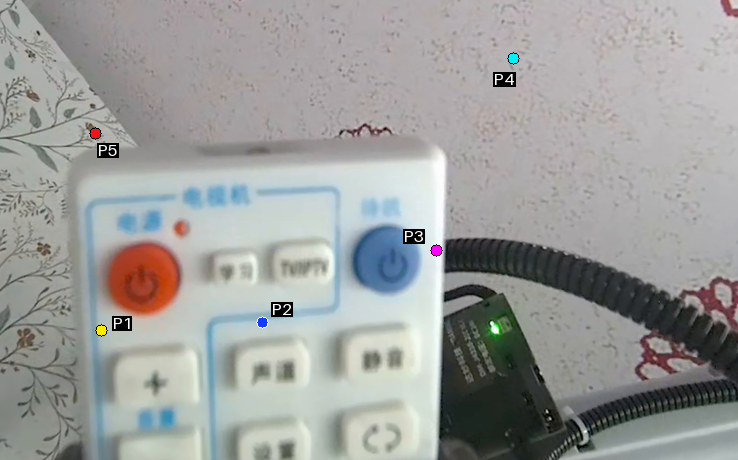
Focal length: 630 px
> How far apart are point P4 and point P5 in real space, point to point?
About 48.0cm
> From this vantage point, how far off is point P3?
About 8.5cm
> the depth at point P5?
About 68.8cm
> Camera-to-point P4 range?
About 68.8cm
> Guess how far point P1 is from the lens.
About 7.4cm
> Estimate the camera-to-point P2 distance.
About 8.0cm
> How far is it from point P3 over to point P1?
About 4.3cm
